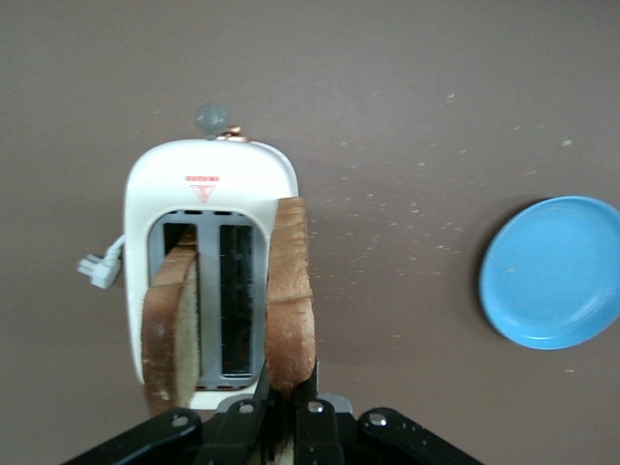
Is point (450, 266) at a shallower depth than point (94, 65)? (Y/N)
N
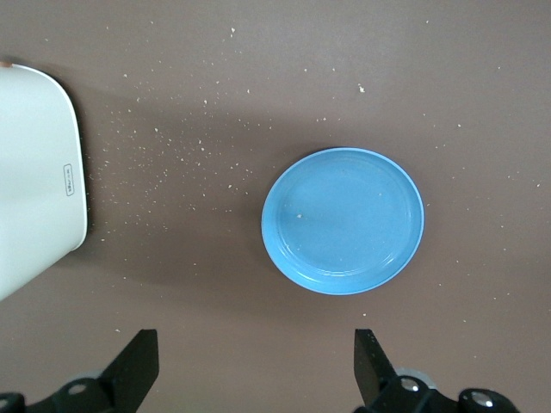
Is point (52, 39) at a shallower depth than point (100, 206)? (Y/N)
Y
